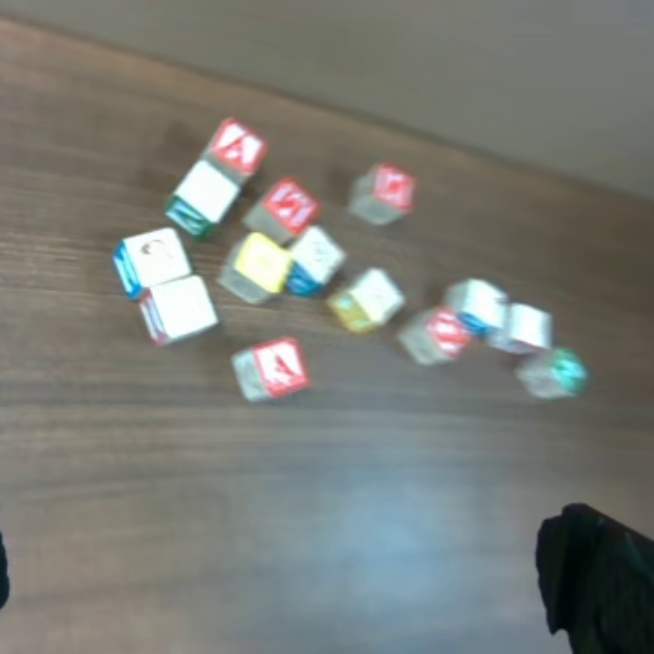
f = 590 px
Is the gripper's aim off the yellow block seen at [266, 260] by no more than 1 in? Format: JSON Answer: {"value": false}
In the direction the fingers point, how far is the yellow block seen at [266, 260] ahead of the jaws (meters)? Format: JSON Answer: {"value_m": 0.273}
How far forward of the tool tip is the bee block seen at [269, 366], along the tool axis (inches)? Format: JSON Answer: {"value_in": 9.2}
